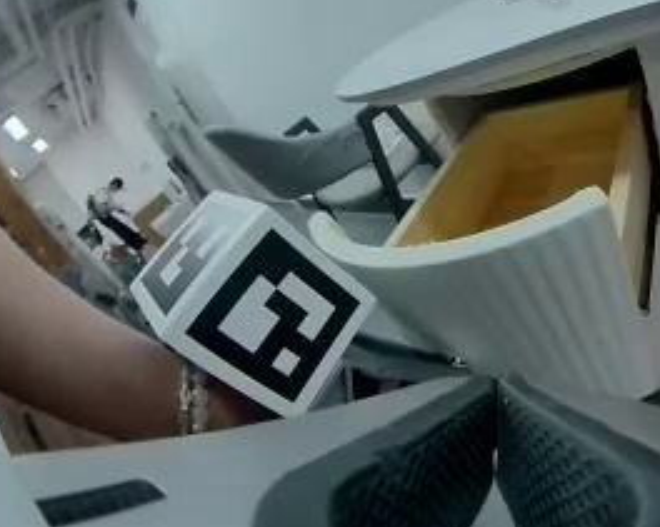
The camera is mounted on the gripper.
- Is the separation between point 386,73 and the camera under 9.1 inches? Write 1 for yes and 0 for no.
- 0
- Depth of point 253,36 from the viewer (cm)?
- 169.0 centimeters
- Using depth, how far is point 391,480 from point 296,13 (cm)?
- 162.0 centimeters
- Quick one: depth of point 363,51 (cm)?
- 121.7 centimeters
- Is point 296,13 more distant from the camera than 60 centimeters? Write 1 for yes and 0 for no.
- 1
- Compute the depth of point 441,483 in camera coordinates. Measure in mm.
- 87 millimeters
